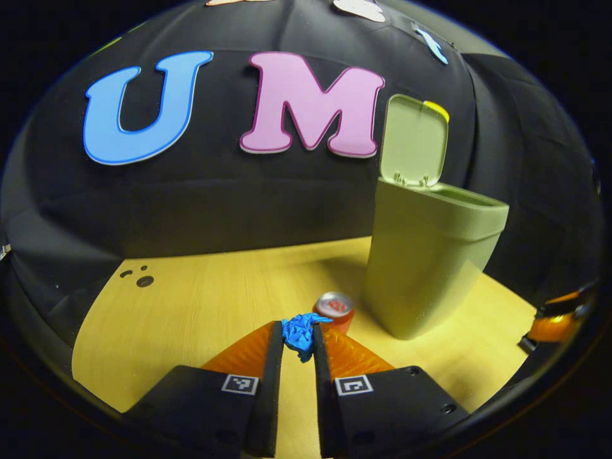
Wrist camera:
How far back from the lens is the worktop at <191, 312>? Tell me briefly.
Depth: 34.7 centimetres.

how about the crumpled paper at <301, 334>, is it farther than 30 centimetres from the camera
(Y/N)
N

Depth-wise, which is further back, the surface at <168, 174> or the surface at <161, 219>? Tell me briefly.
The surface at <161, 219> is further.

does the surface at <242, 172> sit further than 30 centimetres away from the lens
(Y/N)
Y

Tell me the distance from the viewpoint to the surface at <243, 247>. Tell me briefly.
I'd say 56.9 centimetres.

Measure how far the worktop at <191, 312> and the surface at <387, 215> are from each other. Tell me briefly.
They're about 43.6 centimetres apart.

